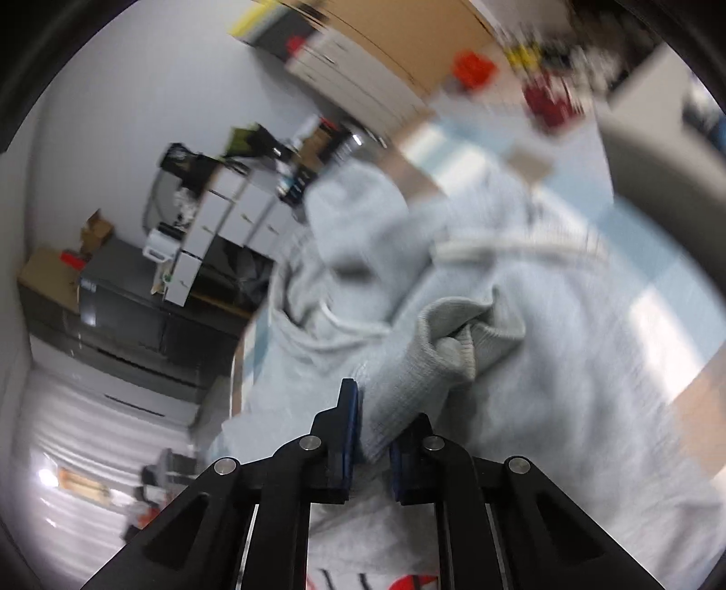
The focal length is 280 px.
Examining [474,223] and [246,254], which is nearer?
[474,223]

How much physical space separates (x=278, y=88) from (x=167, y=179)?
836mm

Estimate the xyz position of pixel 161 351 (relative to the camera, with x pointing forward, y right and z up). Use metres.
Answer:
(1.614, -1.525, -0.256)

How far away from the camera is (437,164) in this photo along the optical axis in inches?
12.35

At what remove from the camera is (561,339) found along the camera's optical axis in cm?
11.5

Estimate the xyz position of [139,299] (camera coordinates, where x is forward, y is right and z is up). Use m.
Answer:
(1.292, -1.426, 0.100)

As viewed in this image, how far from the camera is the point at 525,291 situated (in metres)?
0.135

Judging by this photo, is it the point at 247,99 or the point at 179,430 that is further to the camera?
the point at 179,430

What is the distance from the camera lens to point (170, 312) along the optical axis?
1422mm

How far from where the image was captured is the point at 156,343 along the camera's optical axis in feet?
5.084

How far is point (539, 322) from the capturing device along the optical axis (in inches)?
4.93

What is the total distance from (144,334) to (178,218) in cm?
87.5

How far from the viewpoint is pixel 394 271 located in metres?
0.197

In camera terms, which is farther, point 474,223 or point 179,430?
point 179,430

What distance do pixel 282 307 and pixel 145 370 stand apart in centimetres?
240.3

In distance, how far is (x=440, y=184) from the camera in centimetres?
29.6

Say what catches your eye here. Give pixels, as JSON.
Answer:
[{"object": "white drawstring", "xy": [344, 325]}]

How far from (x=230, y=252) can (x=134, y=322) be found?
0.841m
